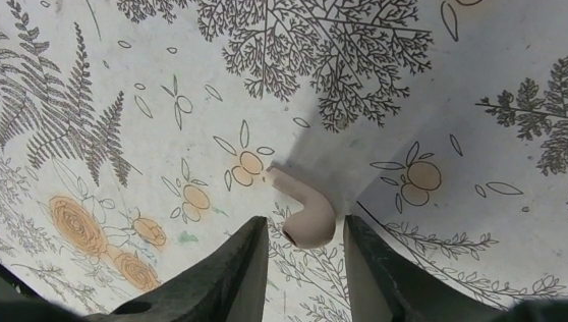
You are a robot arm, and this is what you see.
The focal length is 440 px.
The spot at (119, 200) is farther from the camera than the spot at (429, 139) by 88 mm.
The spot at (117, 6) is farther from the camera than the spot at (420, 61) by 40 mm.
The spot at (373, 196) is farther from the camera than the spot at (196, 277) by 49 mm.
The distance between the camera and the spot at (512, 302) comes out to 135 mm.
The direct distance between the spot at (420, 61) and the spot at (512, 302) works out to 83 mm.
